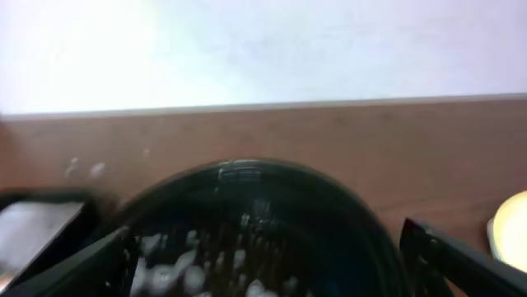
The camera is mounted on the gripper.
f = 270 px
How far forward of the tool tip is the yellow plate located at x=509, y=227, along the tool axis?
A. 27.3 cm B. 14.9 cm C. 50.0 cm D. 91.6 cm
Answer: B
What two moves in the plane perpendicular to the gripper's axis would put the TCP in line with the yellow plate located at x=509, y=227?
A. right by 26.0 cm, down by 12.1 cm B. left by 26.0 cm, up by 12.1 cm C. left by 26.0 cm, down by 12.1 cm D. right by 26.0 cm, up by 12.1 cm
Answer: A
